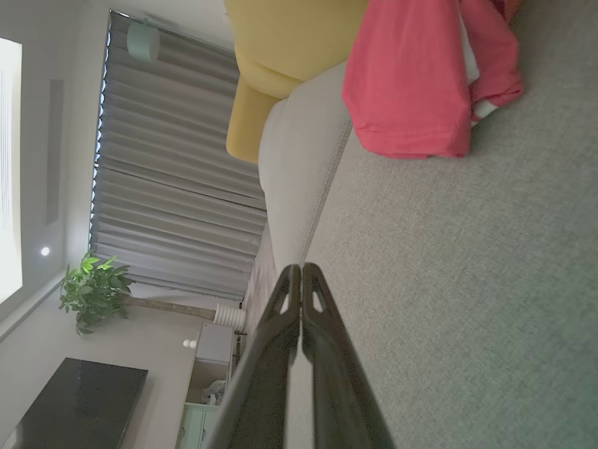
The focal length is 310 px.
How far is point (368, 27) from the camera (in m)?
0.232
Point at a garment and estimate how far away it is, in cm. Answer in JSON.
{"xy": [410, 82], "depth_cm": 18.1}
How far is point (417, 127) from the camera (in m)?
0.190
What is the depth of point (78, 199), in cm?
346.2
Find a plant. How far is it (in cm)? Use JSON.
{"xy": [93, 290], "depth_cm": 310.4}
